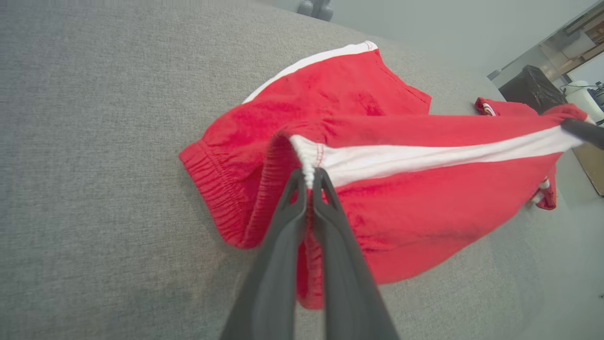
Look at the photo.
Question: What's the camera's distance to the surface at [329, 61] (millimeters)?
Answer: Around 279 millimeters

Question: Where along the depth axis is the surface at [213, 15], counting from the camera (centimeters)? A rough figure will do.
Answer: Around 25 centimeters

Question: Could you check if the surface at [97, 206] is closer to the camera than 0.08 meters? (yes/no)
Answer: No

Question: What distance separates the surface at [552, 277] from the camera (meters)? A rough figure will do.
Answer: Around 0.33 meters

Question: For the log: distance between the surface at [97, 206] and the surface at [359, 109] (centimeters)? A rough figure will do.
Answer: Around 25 centimeters

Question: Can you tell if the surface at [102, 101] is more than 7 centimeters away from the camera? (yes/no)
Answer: Yes

